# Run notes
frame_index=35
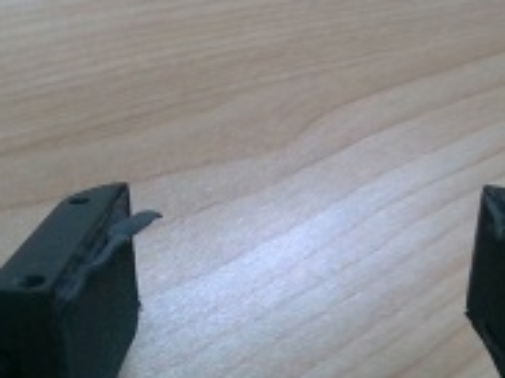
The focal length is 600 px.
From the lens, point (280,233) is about 13.5 cm away.
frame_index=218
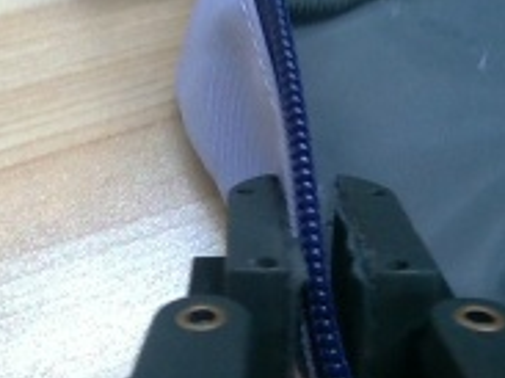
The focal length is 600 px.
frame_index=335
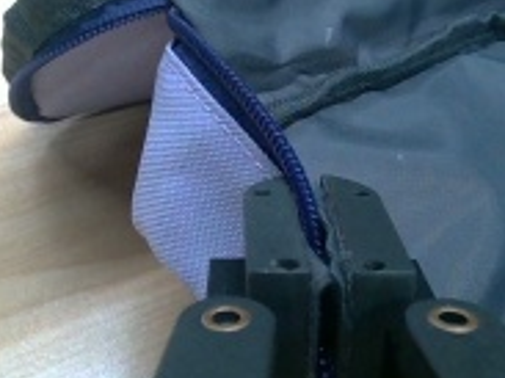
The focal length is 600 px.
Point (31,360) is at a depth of 17.2 cm.
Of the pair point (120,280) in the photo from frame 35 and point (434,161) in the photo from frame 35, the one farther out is point (434,161) in the photo from frame 35.
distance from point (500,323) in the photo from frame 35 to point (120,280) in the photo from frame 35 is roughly 6.1 cm
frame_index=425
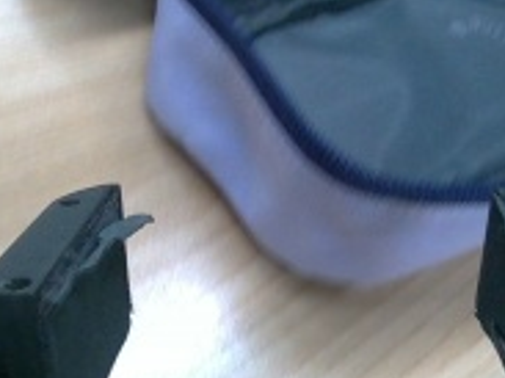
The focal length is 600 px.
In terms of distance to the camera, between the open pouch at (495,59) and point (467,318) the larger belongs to the open pouch at (495,59).
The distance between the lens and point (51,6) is 20.3 cm.
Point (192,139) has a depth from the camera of 16.8 cm.
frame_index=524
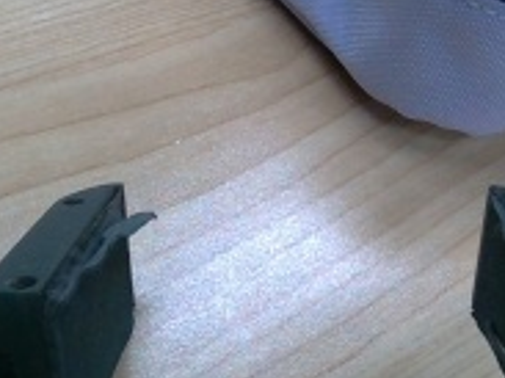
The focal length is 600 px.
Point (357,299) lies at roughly 11.9 cm from the camera.
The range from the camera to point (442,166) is 14.1 cm.
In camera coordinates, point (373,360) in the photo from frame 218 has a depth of 8.0 cm.
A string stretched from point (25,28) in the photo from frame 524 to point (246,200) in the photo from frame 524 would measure 6.6 cm.
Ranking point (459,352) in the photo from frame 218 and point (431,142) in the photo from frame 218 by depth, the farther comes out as point (431,142) in the photo from frame 218.
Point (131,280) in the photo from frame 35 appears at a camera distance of 9.7 cm.
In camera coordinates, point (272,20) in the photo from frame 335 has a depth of 18.0 cm.
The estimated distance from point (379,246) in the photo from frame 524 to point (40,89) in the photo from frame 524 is 8.1 cm.
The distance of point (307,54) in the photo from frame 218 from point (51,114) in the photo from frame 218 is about 5.4 cm.
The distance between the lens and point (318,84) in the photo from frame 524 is 14.9 cm.
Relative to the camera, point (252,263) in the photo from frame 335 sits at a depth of 8.2 cm.
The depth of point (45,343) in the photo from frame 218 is 10.5 cm.
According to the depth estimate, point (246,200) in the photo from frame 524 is 12.7 cm from the camera.
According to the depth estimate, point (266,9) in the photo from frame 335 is 17.9 cm from the camera.
